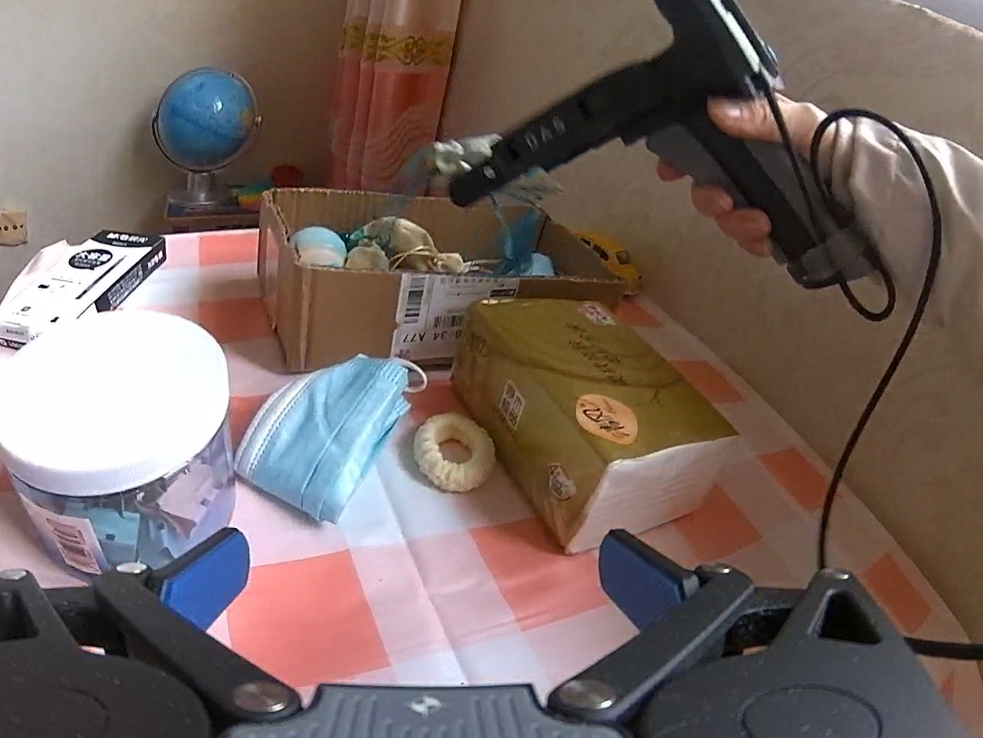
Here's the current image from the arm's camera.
The span of the blue face mask from edge to edge is 2.2 inches.
The estimated depth of the box at x=95, y=274 from the camera is 13.2 inches.
Comparing the white lid and the blue face mask, the smaller distance from the camera belongs to the white lid.
